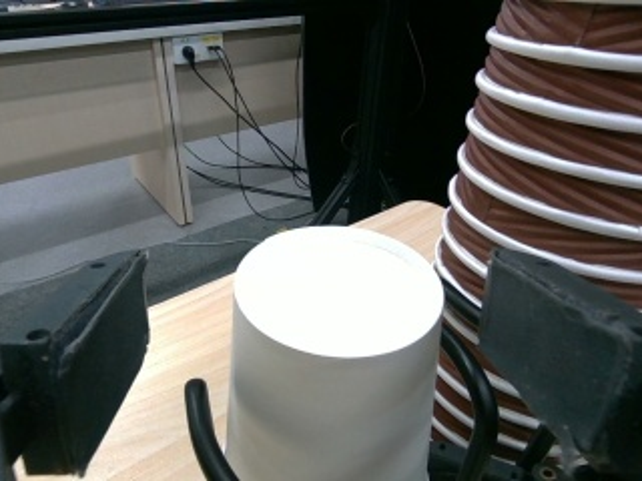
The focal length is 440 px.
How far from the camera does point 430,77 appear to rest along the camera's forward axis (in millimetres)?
1238

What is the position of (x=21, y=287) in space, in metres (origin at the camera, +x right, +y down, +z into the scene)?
(-0.967, 0.152, 1.307)

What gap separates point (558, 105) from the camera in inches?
4.81

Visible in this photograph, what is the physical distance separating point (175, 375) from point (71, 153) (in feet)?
4.096

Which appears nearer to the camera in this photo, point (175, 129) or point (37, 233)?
point (175, 129)

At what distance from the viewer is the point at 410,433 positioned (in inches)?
4.60

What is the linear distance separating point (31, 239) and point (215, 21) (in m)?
1.165

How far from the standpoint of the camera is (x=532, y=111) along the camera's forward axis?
0.420ft

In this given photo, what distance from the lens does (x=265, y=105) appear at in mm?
1598

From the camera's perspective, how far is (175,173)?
4.963 ft

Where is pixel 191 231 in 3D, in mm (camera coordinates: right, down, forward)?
(-502, -35, 1640)

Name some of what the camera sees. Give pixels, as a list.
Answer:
- top cup (338, 331)

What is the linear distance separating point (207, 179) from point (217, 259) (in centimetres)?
59.4

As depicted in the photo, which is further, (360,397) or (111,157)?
(111,157)

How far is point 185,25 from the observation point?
2.825 ft

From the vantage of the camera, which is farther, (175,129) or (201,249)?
(201,249)

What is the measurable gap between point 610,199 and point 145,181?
1.895 meters

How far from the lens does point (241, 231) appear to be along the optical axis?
1665mm
